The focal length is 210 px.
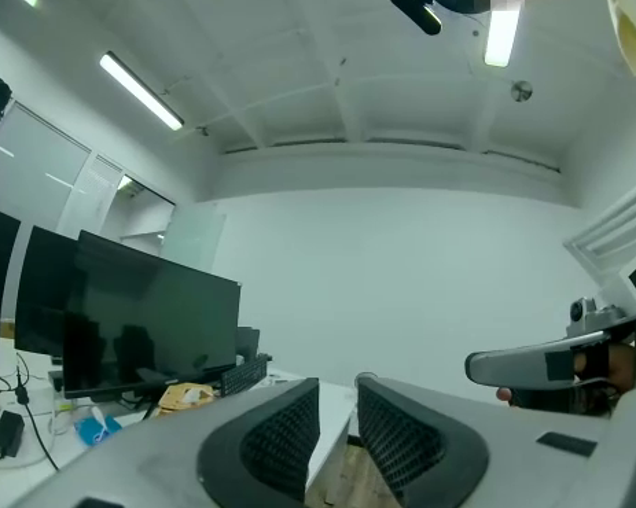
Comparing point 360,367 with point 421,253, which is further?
point 421,253

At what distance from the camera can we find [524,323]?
1211mm

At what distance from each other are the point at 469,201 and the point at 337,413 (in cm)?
214.0

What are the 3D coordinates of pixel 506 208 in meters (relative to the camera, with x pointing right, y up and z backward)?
(1.847, 0.514, -1.596)

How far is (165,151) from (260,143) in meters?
1.412

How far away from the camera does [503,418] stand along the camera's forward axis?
0.131 feet

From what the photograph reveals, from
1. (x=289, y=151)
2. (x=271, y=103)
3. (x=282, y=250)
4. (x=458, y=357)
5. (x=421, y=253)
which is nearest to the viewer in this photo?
(x=458, y=357)

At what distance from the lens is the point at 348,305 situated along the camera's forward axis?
1781 mm

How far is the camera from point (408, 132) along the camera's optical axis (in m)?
2.460

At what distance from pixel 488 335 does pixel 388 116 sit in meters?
2.712

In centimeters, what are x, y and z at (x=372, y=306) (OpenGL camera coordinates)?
(47.2, -45.4, -170.4)

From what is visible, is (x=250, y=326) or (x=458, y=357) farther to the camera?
(x=250, y=326)

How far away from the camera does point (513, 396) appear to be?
96 mm

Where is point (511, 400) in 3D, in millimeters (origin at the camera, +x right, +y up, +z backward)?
(150, -111, -97)

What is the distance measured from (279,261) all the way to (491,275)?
6.715ft

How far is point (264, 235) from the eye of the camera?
239.8cm

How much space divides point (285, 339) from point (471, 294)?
174.0 centimetres

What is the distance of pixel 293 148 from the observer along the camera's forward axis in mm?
2961

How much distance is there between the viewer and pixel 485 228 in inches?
63.08

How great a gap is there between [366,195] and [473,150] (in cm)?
157.2

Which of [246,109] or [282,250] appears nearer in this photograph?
[282,250]

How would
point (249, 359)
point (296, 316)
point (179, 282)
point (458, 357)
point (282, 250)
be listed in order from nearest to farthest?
point (179, 282) < point (249, 359) < point (458, 357) < point (296, 316) < point (282, 250)

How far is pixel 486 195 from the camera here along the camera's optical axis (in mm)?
1707
